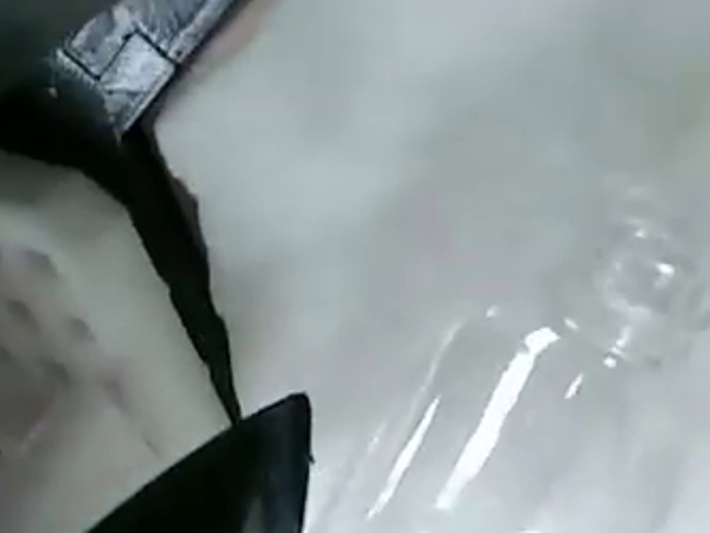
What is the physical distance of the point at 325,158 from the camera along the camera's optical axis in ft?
0.55

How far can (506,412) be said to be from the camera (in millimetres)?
181

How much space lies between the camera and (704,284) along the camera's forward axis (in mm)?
157

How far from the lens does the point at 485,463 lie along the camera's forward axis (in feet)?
0.61

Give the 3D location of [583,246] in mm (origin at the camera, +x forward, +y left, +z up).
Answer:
(161, -39, 3)

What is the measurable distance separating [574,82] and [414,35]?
0.03 meters

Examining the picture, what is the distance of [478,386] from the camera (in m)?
0.18

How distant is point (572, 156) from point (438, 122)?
0.074ft

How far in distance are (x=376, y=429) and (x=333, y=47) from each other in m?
0.08

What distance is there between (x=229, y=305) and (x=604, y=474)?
8.0cm

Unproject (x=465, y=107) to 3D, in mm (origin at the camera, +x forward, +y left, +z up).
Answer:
(156, -18, 26)

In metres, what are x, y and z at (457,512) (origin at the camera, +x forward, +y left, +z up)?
(0.196, -0.021, -0.051)

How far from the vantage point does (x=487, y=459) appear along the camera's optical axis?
0.614 feet

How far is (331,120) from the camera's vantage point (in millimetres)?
165

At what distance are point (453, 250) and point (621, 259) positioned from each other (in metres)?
0.03

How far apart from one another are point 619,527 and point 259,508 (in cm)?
9.6

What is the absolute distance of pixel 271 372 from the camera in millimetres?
195

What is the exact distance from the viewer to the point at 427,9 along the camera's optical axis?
0.15m
